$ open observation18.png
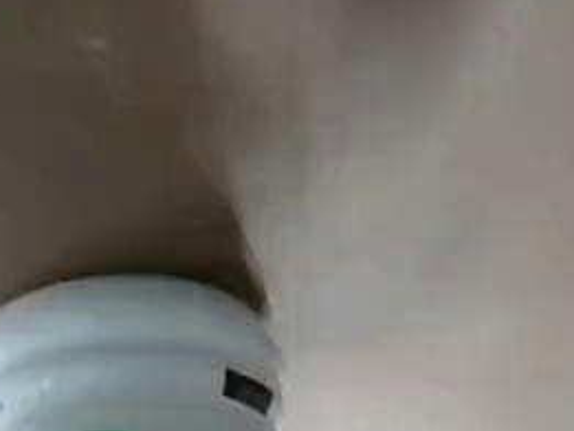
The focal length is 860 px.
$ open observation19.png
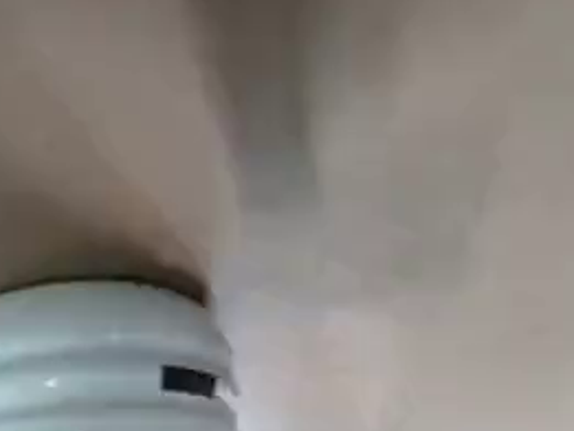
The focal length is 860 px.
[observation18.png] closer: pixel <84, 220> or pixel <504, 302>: pixel <84, 220>
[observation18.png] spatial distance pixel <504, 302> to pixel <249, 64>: 0.09 meters
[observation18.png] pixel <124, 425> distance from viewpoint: 0.13 meters
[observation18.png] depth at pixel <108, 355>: 0.13 meters
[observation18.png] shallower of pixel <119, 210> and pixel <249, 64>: pixel <249, 64>
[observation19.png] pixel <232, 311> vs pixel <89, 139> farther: pixel <232, 311>
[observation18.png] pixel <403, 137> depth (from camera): 0.12 meters
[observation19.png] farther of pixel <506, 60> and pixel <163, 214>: pixel <163, 214>
